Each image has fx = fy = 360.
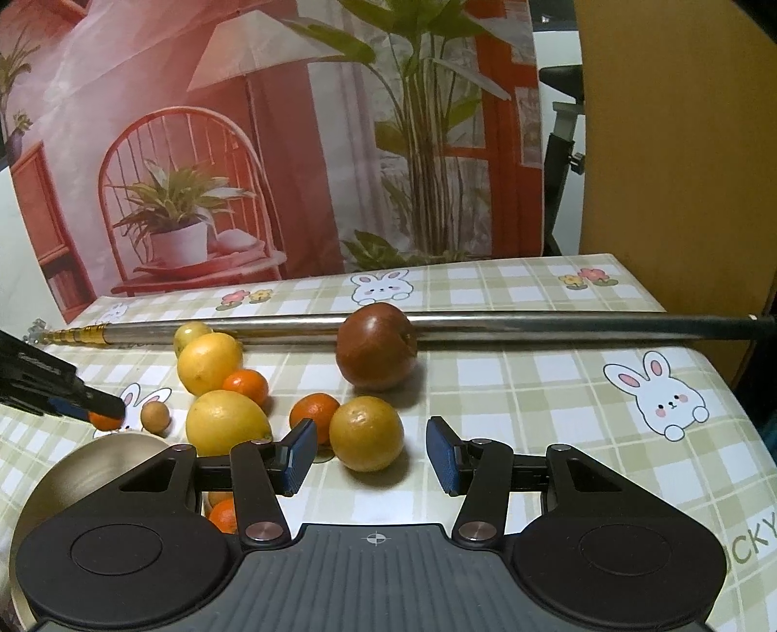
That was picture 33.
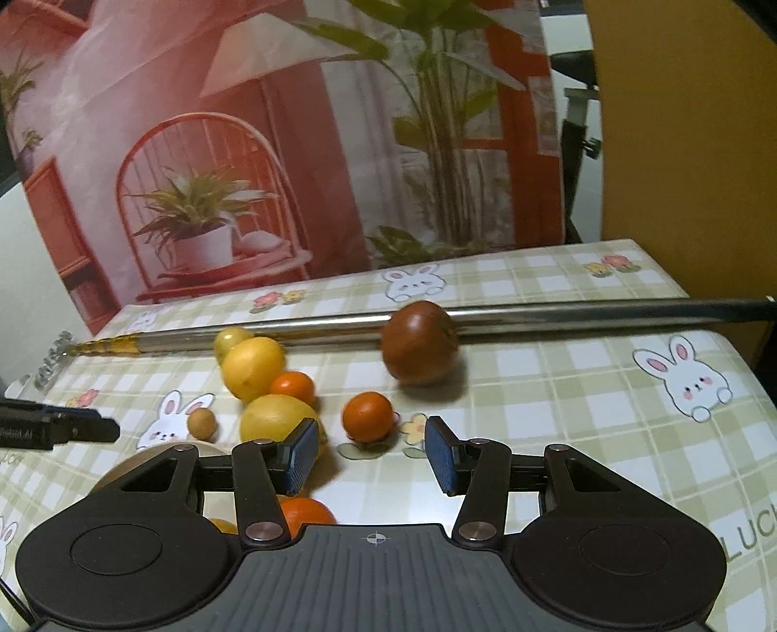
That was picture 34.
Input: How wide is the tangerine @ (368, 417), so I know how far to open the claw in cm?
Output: The tangerine @ (368, 417) is roughly 3.7 cm across.
